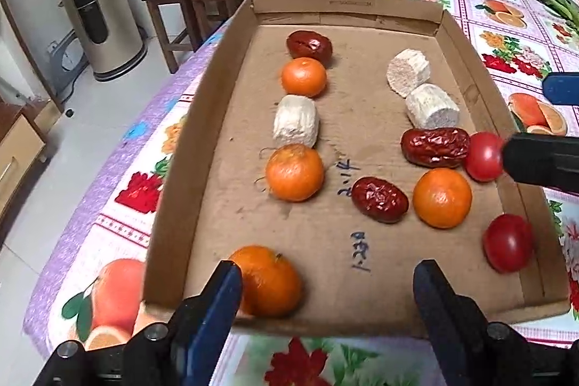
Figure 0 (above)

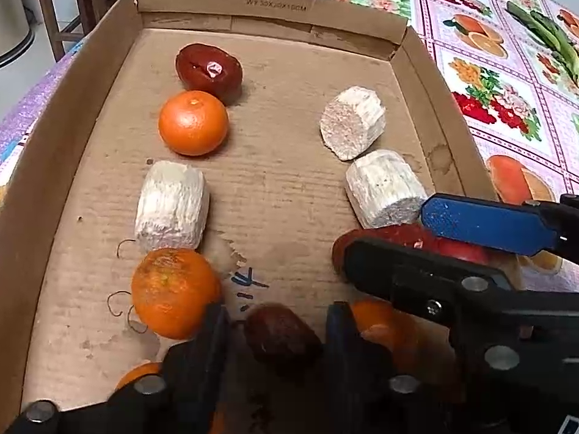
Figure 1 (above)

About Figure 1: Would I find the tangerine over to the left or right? Left
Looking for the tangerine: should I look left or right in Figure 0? Right
